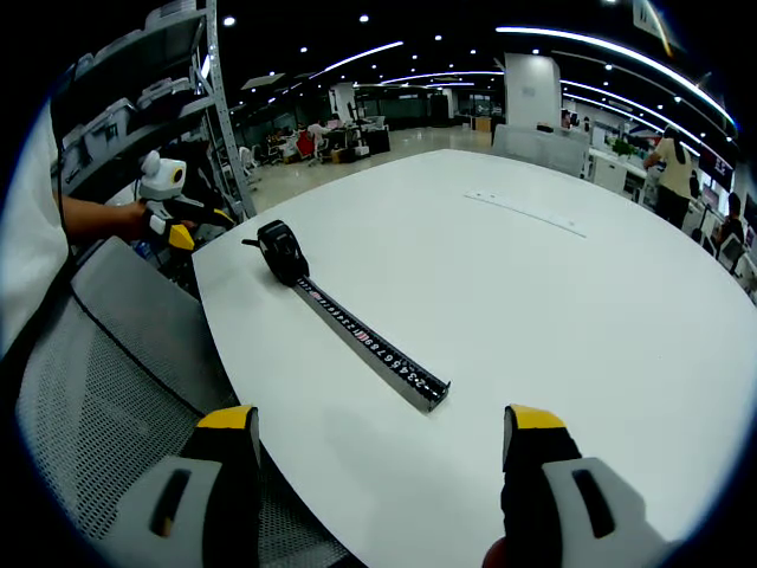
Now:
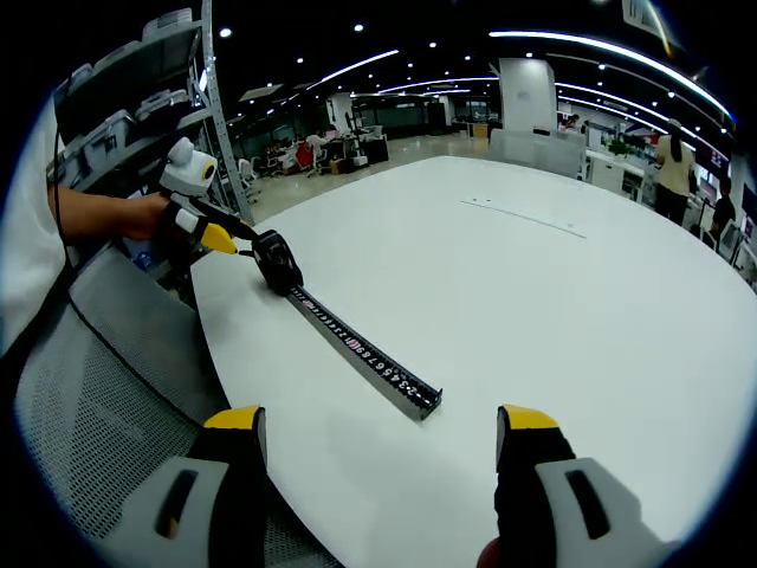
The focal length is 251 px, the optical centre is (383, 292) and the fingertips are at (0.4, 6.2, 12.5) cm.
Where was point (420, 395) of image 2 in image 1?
[428, 387]
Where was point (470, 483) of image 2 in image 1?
[475, 475]
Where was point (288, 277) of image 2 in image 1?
[294, 267]
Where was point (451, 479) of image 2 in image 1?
[457, 471]
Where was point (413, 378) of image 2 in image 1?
[421, 370]
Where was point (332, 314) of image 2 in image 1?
[340, 305]
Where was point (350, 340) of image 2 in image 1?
[358, 332]
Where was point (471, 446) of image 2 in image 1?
[477, 439]
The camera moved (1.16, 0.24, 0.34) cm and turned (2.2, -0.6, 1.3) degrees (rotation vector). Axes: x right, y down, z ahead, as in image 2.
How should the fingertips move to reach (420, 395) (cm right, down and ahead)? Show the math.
In image 1: (428, 387)
Lens distortion: small
Without the rotation = (428, 387) rotated by (-2.2, 0.6, -1.3) degrees = (434, 397)
Parallax in x = 434 - 420 = 14 px
Pixels from centre = 434 - 383 = 51 px
Depth = (focal length * move right - pixels from centre * move ahead) / parallax = (251 * 1.16 - 51 * 0.34) / 14 = (291.16 - 17.34) / 14 = 273.82 / 14 = 19.6 cm
Right of the camera ~ 3.1 cm
Down from the camera ~ 8.6 cm
From the fingertips = (right, down, depth) - fingertips = (3.1, 8.6, 19.6) - (0.4, 6.2, 12.5) = (2.7, 2.4, 7.1) cm
Would the fingertips close on that exact spot? no
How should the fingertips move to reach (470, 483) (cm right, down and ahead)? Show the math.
In image 1: (475, 475)
Lens distortion: too large to triangulate
Depth by eye ~ 13.6 cm
Right of the camera ~ 6.4 cm
Down from the camera ~ 14.0 cm
From the fingertips = (right, down, depth) - fingertips = (6.4, 14.0, 13.6) - (0.4, 6.2, 12.5) = (6.0, 7.8, 1.1) cm
Would the fingertips close on that exact spot? no
